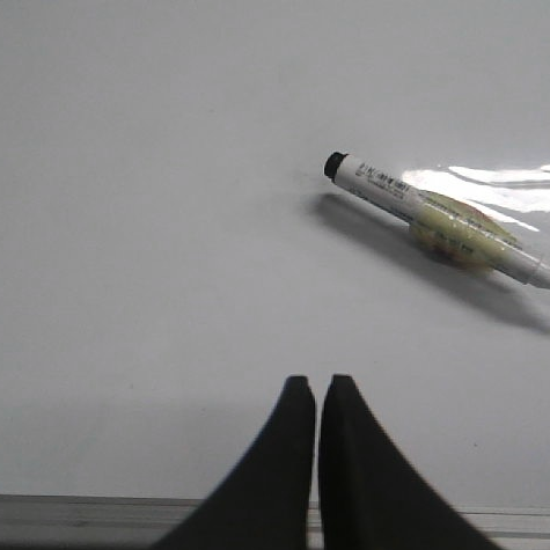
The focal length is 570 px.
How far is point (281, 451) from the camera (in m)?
0.083
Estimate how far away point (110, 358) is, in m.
0.257
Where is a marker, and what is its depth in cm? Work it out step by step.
Pixel: (446, 224)
Opposite edges: (446, 258), (470, 206)
Apparent span = √((470 - 446)² + (258 - 206)²) = 57 px
Real span ≈ 2.7 cm
Distance from the camera = focal length · real span / apparent span = 570 · 2.7 / 57 = 27.0 cm
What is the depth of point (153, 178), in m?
0.293
